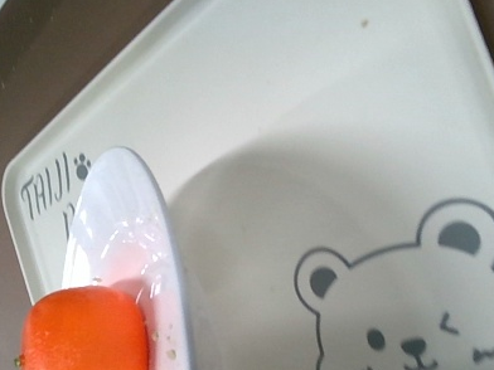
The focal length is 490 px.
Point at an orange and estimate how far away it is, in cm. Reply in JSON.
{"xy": [83, 361], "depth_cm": 20.3}
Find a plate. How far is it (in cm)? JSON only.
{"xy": [122, 248], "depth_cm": 22.4}
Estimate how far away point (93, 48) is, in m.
0.336
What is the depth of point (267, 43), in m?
0.248
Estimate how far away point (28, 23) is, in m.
0.381
